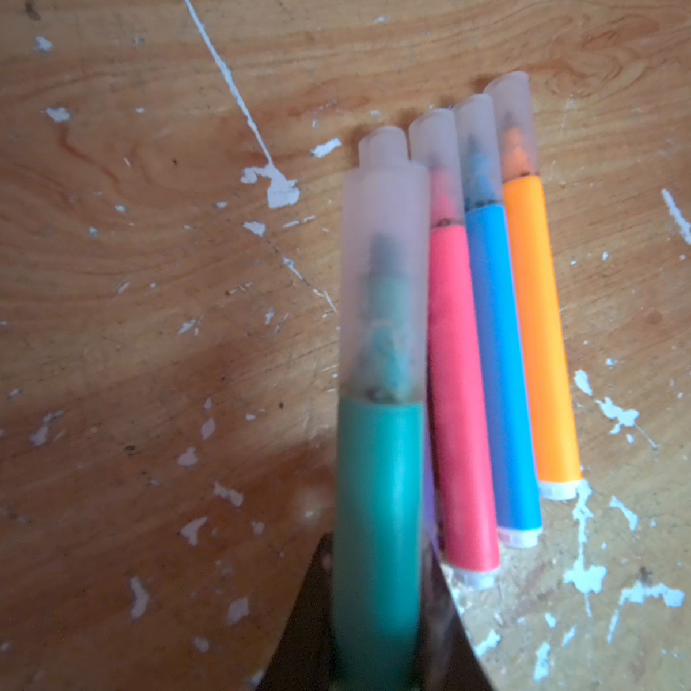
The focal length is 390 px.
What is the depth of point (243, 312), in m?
0.11
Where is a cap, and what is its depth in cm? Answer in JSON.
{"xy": [507, 90], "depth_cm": 13.4}
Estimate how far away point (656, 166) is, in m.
0.17
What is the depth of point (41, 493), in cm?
9.1
